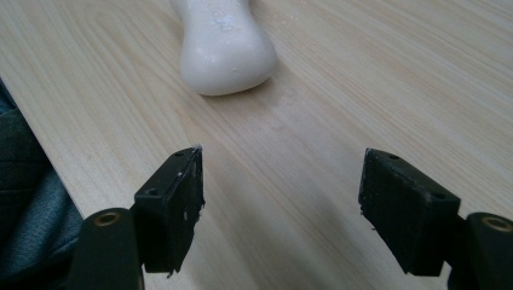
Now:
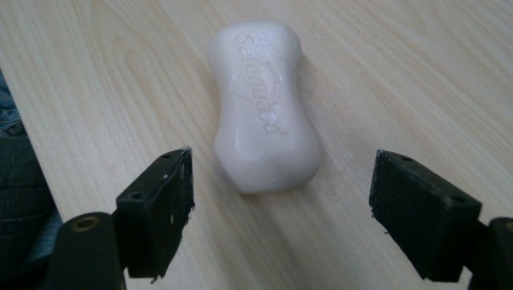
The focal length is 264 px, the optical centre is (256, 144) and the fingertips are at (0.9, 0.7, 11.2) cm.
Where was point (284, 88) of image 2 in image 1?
[236, 1]
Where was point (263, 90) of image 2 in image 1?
[217, 3]
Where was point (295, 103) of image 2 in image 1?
[246, 11]
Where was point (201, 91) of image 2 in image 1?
[167, 34]
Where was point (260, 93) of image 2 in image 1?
[214, 5]
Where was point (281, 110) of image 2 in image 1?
[234, 14]
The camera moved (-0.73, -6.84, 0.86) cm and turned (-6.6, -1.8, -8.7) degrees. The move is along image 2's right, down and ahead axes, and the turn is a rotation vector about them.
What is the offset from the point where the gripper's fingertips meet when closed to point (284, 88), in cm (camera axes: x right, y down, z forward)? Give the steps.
Match in image 1: (236, 1)
Lens distortion: small
Corrected for the turn = (236, 1) rotated by (6.6, 1.8, 8.7) degrees = (269, -42)
Shift in y = -42 - 88 = -130 px
Pixels from centre = -42 - 144 = -186 px
Depth = (focal length · move down - pixels from centre · move ahead) / shift = (264 · (-6.84) - (-186) · 0.86) / (-130) = (-1805.76 - (-159.96)) / (-130) = -1645.8 / (-130) = 12.7 cm
Right of the camera = (x - centre x) · depth / focal length = (284 - 256) · 12.7 / 264 = 1.3 cm
Down from the camera = (y - centre y) · depth / focal length = (88 - 144) · 12.7 / 264 = -2.7 cm
From the fingertips = (right, down, depth) - fingertips = (1.3, -2.7, 12.7) - (0.9, 0.7, 11.2) = (0.4, -3.4, 1.5) cm
Between the fingers? no
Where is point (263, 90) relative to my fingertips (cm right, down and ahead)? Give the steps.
Match in image 1: (217, 3)
Lens distortion: small
Corrected for the turn = (217, 3) rotated by (6.6, 1.8, 8.7) degrees = (249, -42)
Shift in y = -42 - 90 = -132 px
Pixels from centre = -42 - 144 = -186 px
Depth = (focal length · move down - pixels from centre · move ahead) / shift = (264 · (-6.84) - (-186) · 0.86) / (-132) = (-1805.76 - (-159.96)) / (-132) = -1645.8 / (-132) = 12.5 cm
Right of the camera = (x - centre x) · depth / focal length = (263 - 256) · 12.5 / 264 = 0.3 cm
Down from the camera = (y - centre y) · depth / focal length = (90 - 144) · 12.5 / 264 = -2.6 cm
From the fingertips = (right, down, depth) - fingertips = (0.3, -2.6, 12.5) - (0.9, 0.7, 11.2) = (-0.6, -3.3, 1.3) cm
Between the fingers? no
